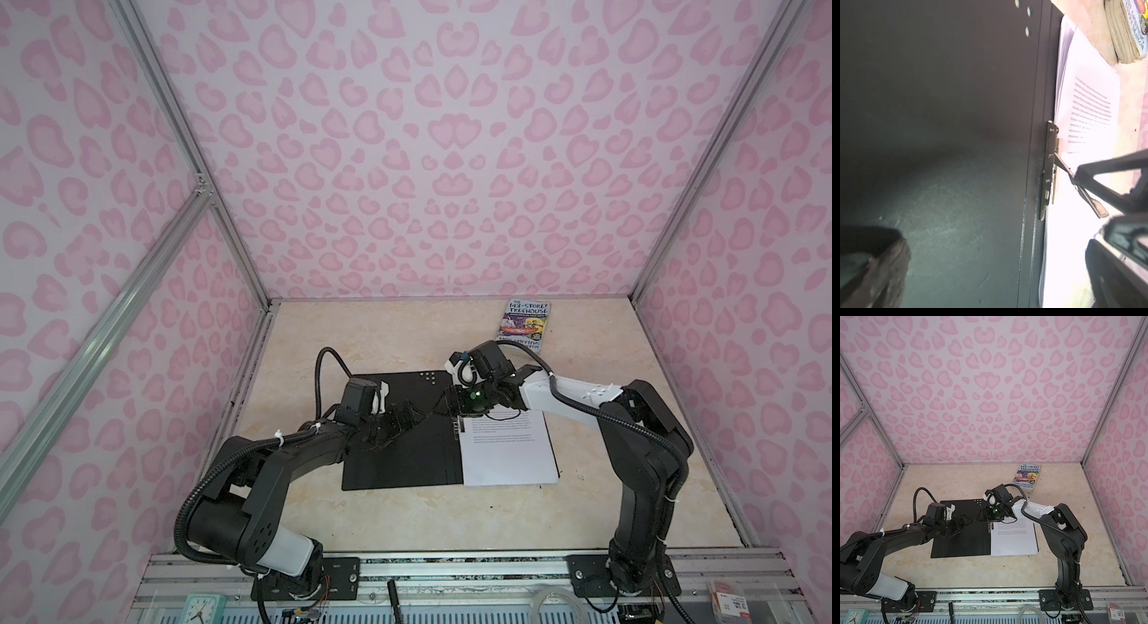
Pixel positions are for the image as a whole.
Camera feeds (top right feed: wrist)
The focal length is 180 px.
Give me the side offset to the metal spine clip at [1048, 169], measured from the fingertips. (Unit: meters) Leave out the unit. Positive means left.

-0.058

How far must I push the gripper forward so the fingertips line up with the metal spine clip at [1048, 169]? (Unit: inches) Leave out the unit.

3.8

